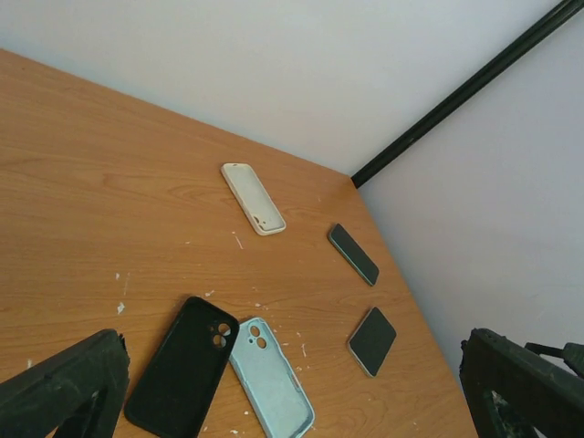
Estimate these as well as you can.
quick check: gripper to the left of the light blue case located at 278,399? Nope
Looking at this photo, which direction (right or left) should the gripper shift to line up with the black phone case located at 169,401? Left
